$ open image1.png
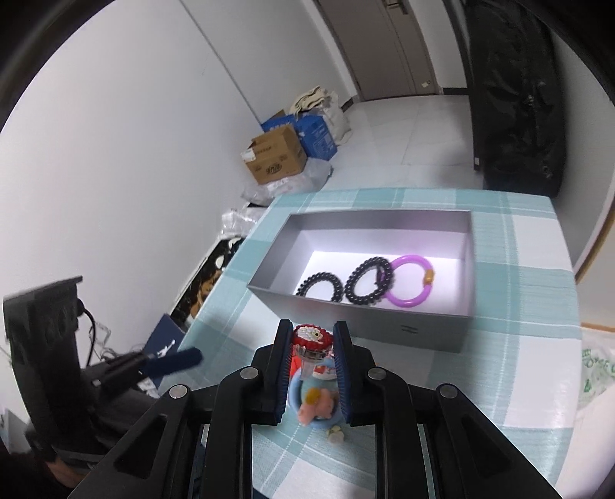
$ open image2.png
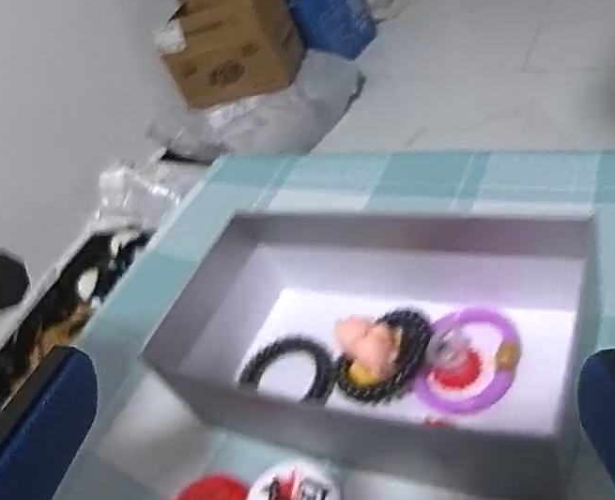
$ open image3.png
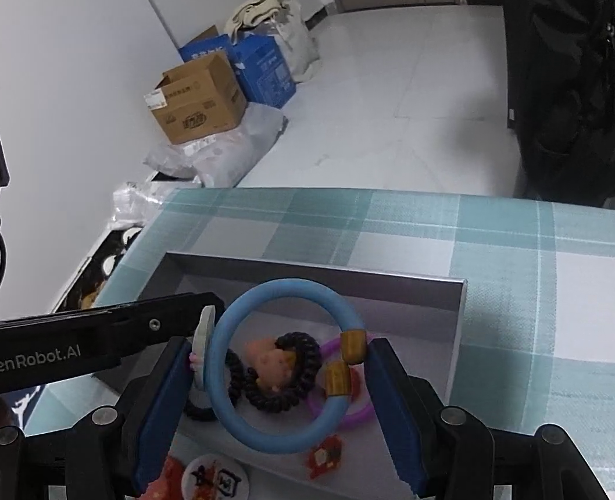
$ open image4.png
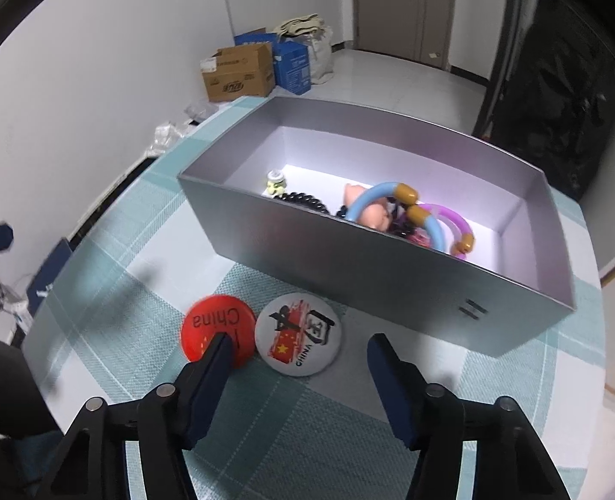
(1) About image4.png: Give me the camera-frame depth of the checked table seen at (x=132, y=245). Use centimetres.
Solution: 16.6 cm
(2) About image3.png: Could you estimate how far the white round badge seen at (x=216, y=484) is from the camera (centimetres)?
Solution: 16.5 cm
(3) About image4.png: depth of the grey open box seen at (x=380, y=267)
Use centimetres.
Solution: 9.5 cm
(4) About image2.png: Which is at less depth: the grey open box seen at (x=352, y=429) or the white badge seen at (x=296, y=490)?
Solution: the grey open box
